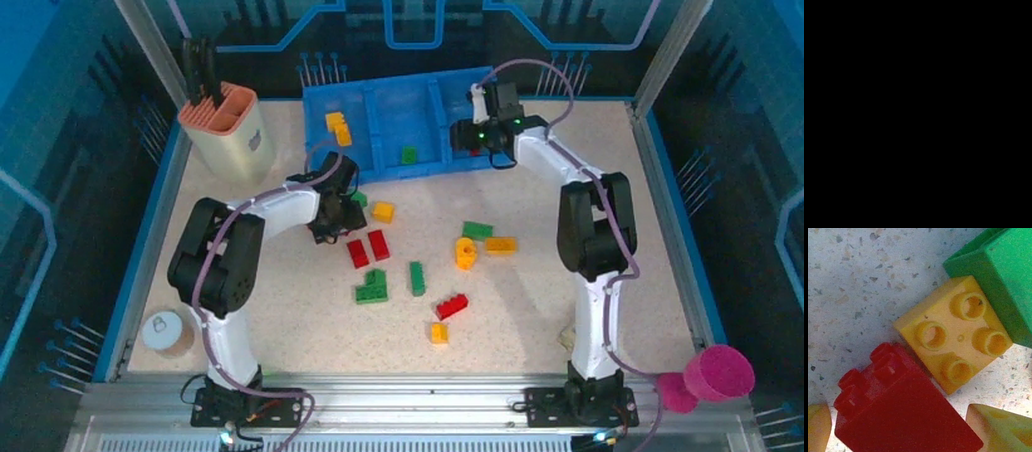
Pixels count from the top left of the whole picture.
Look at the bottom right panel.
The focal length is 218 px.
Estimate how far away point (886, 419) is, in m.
0.07
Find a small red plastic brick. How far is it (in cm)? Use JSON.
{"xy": [905, 411], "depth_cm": 6.7}
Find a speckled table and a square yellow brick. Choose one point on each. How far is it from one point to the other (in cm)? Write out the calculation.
Speckled table: pixel (827, 252), depth ≈ 8.2 cm
Square yellow brick: pixel (955, 333), depth ≈ 7.5 cm
Difference across the image ≈ 5.6 cm
Depth difference = 8.2 - 7.5 = 0.7 cm
Straight-line distance = √(difference across the image² + depth difference²) = √(5.6² + 0.7²) = 5.6 cm
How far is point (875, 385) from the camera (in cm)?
7.1
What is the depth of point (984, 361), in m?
0.08
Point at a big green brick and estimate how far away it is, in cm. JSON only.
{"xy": [1020, 268], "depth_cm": 6.2}
